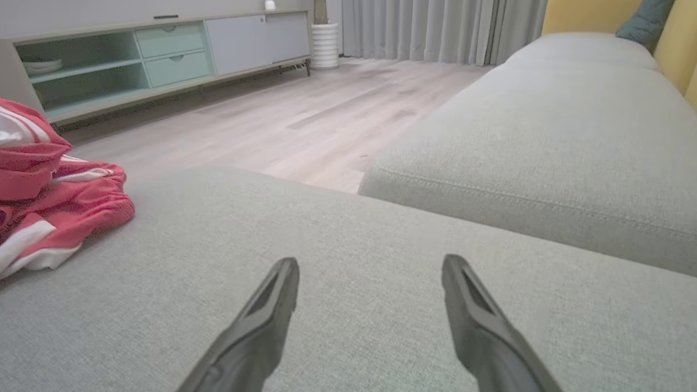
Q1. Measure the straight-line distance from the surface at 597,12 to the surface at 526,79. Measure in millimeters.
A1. About 1709 mm.

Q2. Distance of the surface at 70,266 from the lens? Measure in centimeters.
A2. About 31 cm from the camera.

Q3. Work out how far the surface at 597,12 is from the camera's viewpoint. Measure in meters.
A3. About 2.12 m.

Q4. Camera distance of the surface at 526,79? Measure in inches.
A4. Roughly 38 in from the viewpoint.

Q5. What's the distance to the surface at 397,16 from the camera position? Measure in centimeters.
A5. The camera is 372 cm from the surface at 397,16.

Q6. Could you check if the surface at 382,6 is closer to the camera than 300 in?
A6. yep

